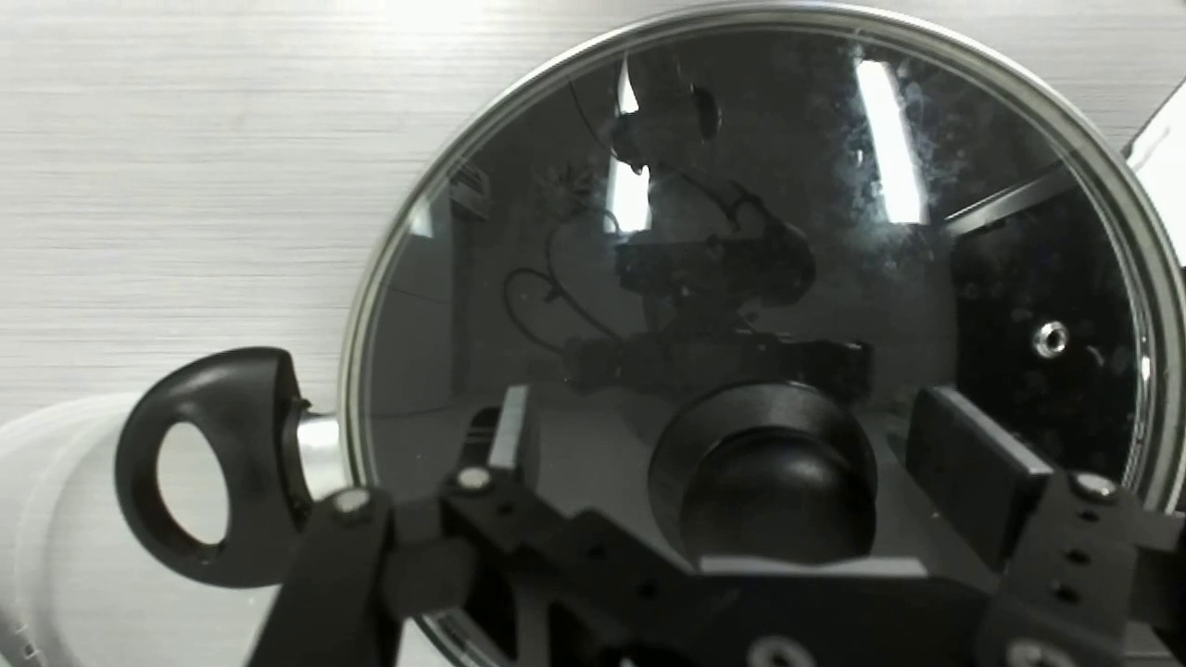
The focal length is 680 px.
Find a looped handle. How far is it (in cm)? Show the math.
Position in the image: (233, 392)
Endpoints: (208, 357), (213, 583)
Size in the image = √((213 - 208)² + (583 - 357)²) = 226 px
Real size ≈ 7.8 cm
Distance from the camera = focal length · real size / size in the image = 680 · 7.8 / 226 = 23.5 cm
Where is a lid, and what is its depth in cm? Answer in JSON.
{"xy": [780, 195], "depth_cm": 17.9}
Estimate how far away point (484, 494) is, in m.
0.113
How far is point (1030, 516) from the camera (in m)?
0.111
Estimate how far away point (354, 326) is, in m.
0.210
